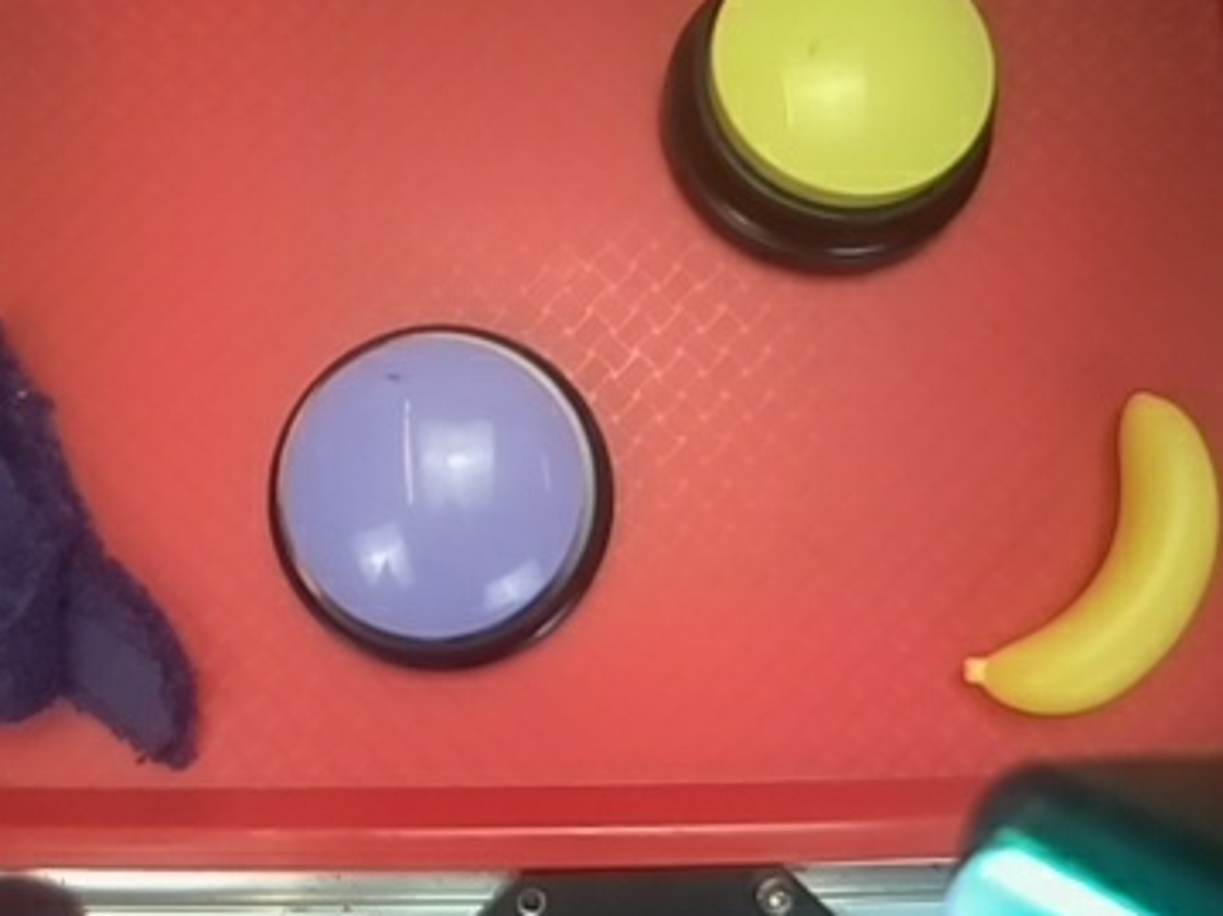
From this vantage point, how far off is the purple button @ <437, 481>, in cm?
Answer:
26.1 cm
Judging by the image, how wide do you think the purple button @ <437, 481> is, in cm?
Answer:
7.7 cm
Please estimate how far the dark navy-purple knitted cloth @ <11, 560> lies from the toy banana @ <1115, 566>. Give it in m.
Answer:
0.280 m
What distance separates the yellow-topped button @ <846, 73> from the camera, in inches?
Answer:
10.5 in
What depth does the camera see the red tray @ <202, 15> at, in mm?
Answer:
306 mm
